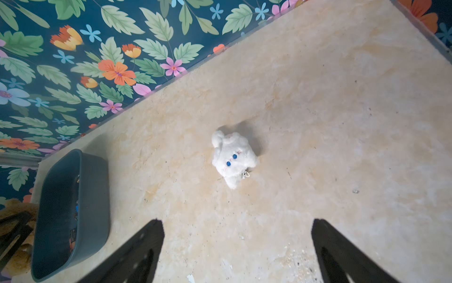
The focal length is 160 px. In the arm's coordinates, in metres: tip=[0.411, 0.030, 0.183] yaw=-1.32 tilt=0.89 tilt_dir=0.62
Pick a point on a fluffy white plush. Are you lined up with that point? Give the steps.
Fluffy white plush: pixel (232, 156)
Spot straight below the gripper: (279, 213)
Offset right in the picture: about -0.059 m
Offset up in the picture: about 0.078 m
Picture right, in the arm's axes = (cos(yaw), sin(yaw)) = (cos(-1.32), sin(-1.32)) = (0.248, -0.969)
Picture up, in the arm's axes = (-sin(yaw), cos(yaw)) = (0.969, 0.248)
Move = offset right * picture right + offset up * picture up = -0.059 * (0.248, -0.969) + 0.078 * (0.969, 0.248) = (0.061, 0.077) m
Goal = tip + move = (0.411, 0.030) + (0.061, 0.077) = (0.472, 0.107) m
Distance to move = sqrt(0.061^2 + 0.077^2) = 0.098 m
Lined up (within 0.02 m)? 0.098 >= 0.02, so no
